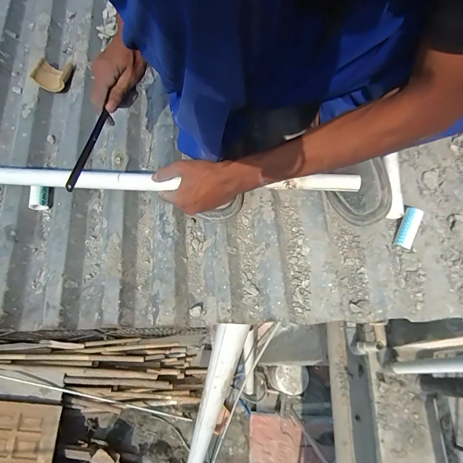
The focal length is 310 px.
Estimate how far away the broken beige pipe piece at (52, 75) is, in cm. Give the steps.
Endpoints: (35, 66), (67, 81)
Actual size ≈ 6.9 cm
Size in pixels = √((67 − 35)² + (81 − 66)²) = 35 px
Depth = focal length × actual size ÷ size in pixels = 310 × 6.9 ÷ 35 = 61.1 cm
